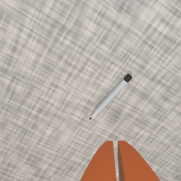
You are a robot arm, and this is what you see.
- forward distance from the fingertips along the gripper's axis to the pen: 6 inches
